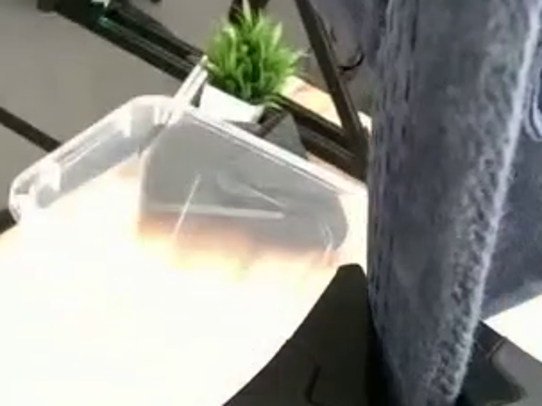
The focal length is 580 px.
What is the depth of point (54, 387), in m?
0.415
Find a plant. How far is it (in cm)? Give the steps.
Location: (254, 59)
Edges: (215, 35), (288, 77)
Apparent size = √((288 - 215)² + (77 - 35)²) = 84 px
Physical size ≈ 9.5 cm
Distance from the camera = focal length · physical size / apparent size = 580 · 9.5 / 84 = 65.6 cm
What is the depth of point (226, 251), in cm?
58.8
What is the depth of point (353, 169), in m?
0.791
